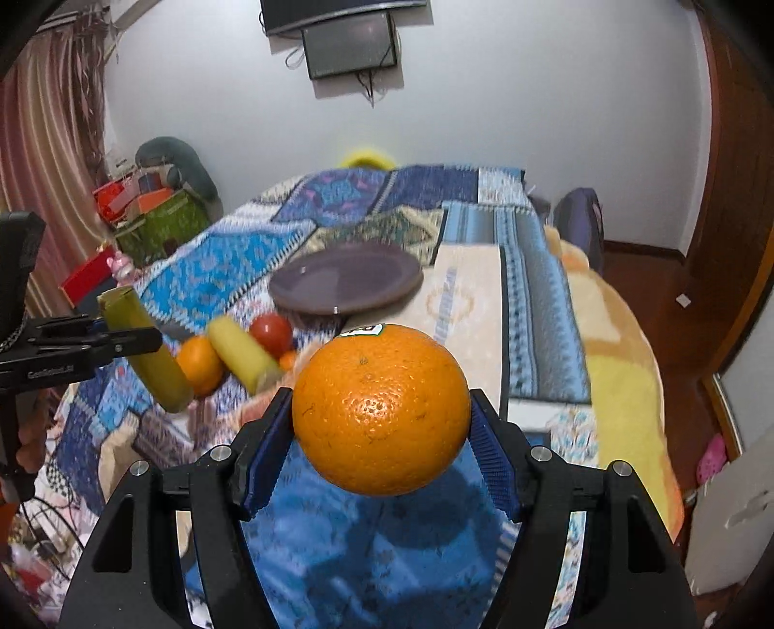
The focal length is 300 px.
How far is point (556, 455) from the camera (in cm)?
6.7
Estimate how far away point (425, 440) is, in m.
0.084
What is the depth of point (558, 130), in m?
1.006
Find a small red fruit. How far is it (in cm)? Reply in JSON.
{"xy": [272, 330], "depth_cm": 28.2}
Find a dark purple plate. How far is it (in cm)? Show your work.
Pixel: (348, 278)
Edges: (271, 297), (418, 261)
Span in the image = √((418 − 271)² + (297 − 261)²) = 151 px
True span ≈ 18.4 cm
Distance = focal length × true span / span in the image = 300 × 18.4 / 151 = 36.6 cm
